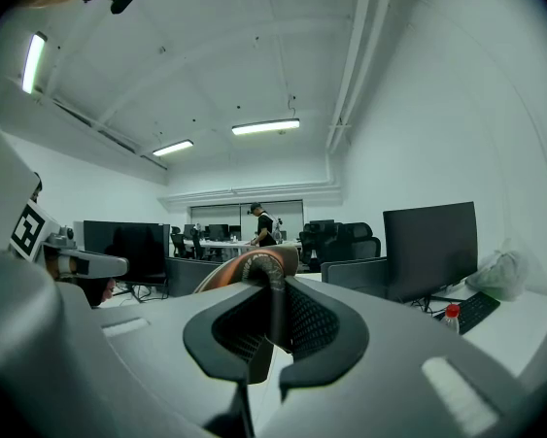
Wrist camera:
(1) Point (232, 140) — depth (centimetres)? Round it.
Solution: 326
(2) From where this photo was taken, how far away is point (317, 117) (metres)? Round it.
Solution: 2.47
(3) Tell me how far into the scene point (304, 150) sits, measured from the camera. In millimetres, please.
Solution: 3405
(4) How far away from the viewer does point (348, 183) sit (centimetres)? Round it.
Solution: 295
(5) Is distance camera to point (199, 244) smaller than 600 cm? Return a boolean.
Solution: true
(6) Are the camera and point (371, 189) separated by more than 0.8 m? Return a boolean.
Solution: true
